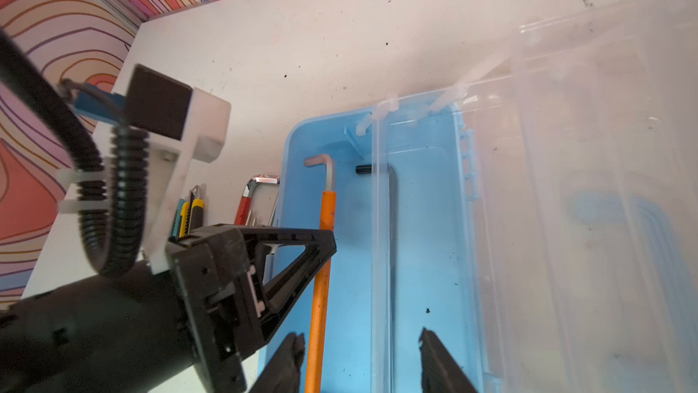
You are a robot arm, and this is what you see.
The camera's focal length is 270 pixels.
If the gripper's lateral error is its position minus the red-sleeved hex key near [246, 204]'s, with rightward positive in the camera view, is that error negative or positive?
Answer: positive
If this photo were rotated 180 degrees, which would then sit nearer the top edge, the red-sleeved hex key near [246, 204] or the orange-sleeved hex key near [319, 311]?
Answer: the orange-sleeved hex key
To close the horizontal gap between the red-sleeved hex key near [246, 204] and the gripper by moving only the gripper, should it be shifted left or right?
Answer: left
